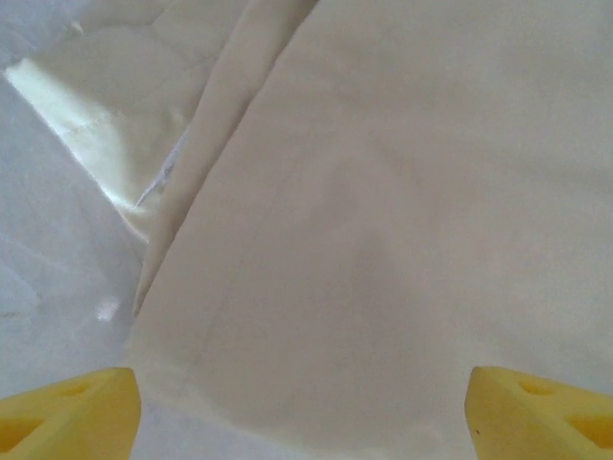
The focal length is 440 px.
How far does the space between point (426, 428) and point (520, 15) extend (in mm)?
150

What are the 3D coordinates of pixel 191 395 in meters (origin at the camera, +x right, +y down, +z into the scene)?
(-0.043, 0.061, 0.161)

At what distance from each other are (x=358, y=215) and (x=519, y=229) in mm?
59

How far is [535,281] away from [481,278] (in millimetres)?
21

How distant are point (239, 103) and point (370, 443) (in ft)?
0.446

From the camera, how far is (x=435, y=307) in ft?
0.537

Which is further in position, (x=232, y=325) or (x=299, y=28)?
(x=232, y=325)

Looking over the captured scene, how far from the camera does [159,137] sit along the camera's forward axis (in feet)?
0.457

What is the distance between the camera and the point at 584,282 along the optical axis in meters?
0.165

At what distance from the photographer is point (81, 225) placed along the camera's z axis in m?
0.147

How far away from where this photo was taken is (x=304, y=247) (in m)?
0.154

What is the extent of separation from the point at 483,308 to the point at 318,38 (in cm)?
11.3

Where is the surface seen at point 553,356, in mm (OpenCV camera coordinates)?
(98, 50, 173)

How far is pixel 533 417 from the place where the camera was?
7.0 cm

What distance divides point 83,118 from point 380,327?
4.91 inches

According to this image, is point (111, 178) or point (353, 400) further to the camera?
point (353, 400)

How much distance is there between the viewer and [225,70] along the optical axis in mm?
134

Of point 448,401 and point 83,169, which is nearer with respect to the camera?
point 83,169

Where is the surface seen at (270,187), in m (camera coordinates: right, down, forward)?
(-0.012, -0.014, 0.148)

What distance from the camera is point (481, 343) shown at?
16.9 centimetres

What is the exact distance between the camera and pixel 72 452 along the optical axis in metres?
0.068
